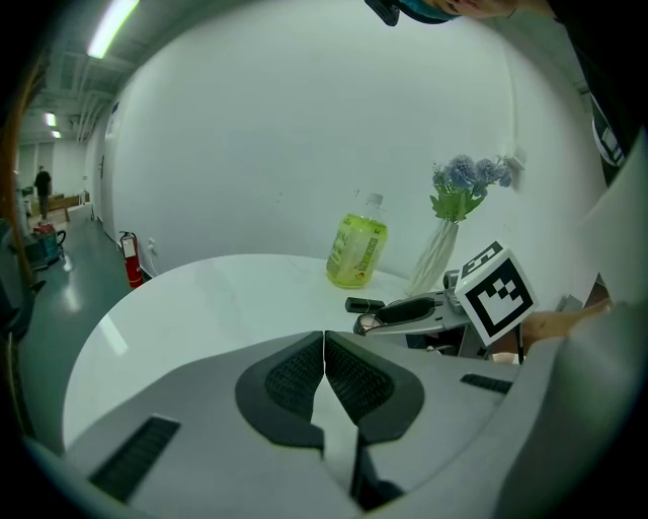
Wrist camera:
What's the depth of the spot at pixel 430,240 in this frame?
32.5 centimeters

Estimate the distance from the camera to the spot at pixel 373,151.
39.7 centimeters

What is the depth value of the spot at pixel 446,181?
26.1 centimeters

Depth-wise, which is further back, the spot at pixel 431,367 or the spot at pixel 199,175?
the spot at pixel 199,175

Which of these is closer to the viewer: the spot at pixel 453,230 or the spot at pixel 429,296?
the spot at pixel 429,296

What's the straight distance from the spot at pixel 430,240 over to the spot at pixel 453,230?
5.8 centimeters

